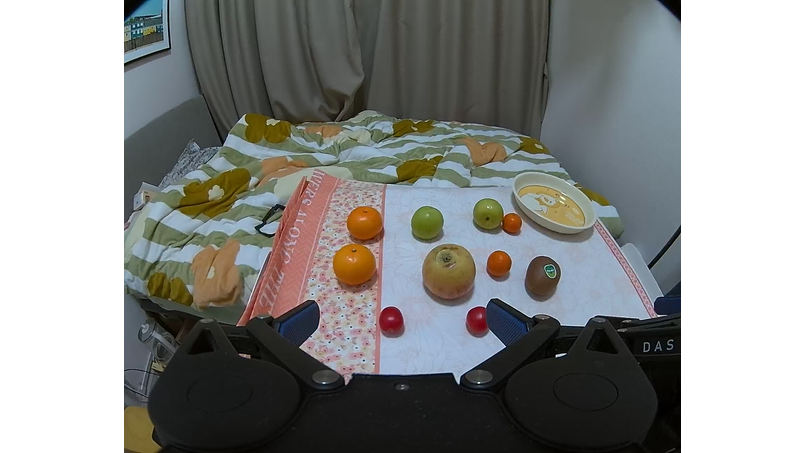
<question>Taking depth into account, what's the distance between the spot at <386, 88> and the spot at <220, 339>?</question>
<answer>1.591 m</answer>
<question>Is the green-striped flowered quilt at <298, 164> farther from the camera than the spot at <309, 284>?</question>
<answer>yes</answer>
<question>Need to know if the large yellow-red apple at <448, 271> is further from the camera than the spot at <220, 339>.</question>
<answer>yes</answer>
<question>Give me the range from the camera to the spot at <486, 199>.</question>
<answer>0.429 m</answer>
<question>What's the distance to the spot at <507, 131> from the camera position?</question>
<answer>1.298 m</answer>
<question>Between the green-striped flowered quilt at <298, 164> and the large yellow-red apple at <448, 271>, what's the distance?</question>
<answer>0.872 m</answer>
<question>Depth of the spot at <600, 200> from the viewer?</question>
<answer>0.671 m</answer>
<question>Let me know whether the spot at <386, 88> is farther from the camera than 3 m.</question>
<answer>no</answer>
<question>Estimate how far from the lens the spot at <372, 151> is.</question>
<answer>1.010 m</answer>
